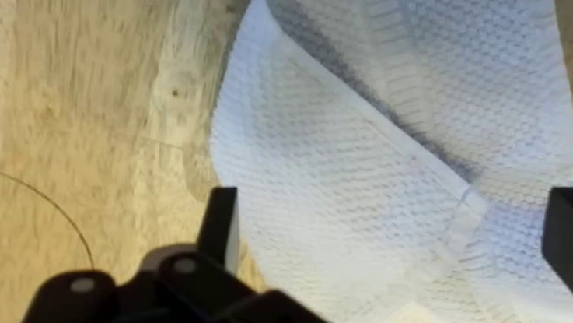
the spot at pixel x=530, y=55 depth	23.8 cm.
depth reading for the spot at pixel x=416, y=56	24.2 cm.
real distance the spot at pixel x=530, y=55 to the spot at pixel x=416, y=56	4.7 cm.
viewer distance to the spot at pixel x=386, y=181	24.7 cm.
